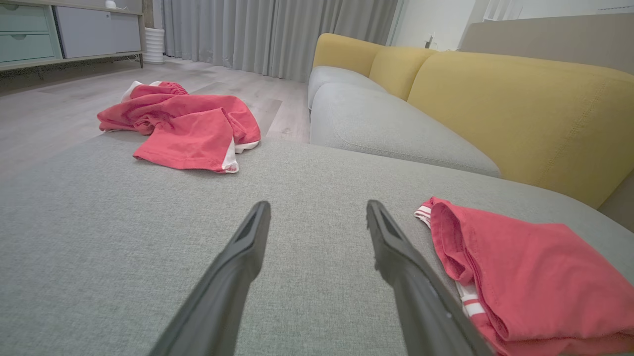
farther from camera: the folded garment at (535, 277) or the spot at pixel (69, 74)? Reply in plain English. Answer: The spot at pixel (69, 74) is farther.
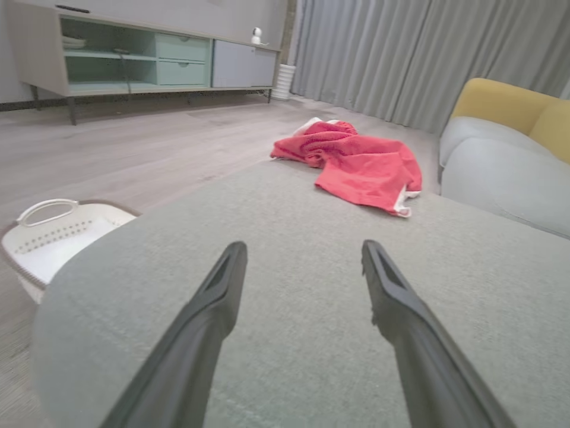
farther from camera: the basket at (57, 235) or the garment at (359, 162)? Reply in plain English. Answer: The basket is farther.
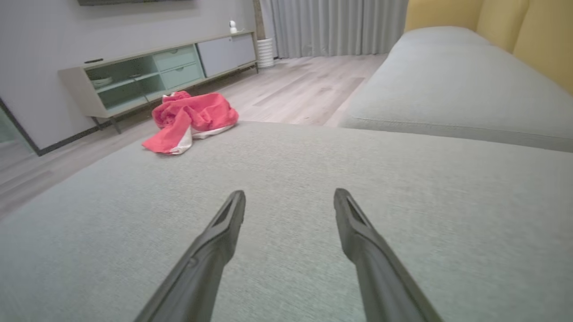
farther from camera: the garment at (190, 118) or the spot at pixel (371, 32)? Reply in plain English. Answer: The spot at pixel (371, 32) is farther.
